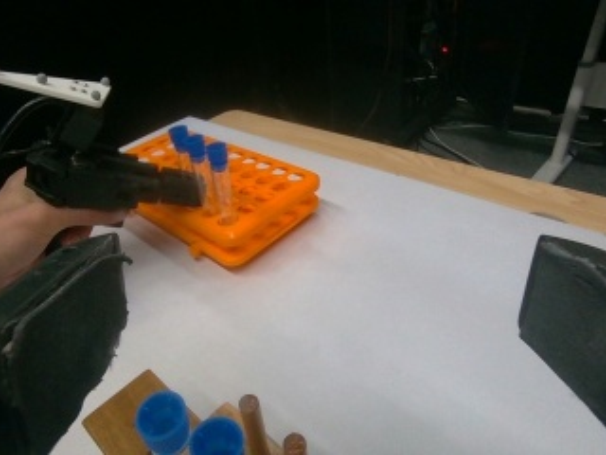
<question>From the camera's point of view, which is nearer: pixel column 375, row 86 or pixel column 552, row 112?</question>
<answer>pixel column 375, row 86</answer>
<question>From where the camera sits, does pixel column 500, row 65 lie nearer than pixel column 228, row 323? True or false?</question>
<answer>False</answer>
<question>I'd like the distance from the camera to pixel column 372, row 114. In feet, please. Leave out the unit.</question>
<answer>5.5</answer>
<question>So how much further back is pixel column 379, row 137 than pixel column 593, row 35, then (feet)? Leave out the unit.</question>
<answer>1.3</answer>
